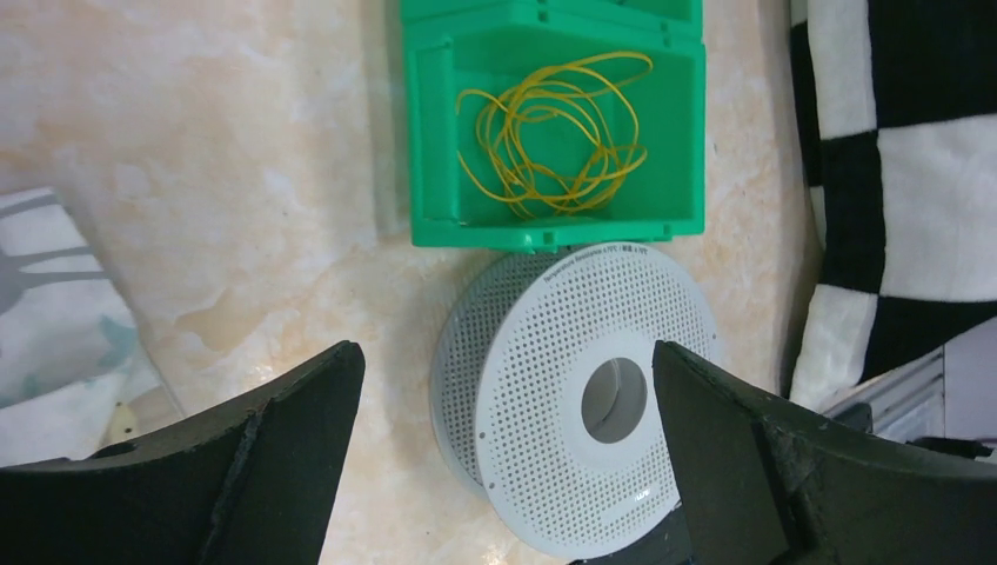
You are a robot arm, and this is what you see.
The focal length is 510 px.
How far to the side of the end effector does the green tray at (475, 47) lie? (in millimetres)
18 millimetres left
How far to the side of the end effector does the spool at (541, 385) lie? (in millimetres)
19 millimetres right
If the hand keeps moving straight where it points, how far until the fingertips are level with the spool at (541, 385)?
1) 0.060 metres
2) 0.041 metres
1)
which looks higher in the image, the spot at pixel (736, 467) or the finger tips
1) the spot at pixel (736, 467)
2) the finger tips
2)
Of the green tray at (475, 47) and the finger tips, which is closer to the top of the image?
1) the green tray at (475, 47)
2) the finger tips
1)
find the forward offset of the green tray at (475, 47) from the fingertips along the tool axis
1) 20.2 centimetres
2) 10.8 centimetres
1)
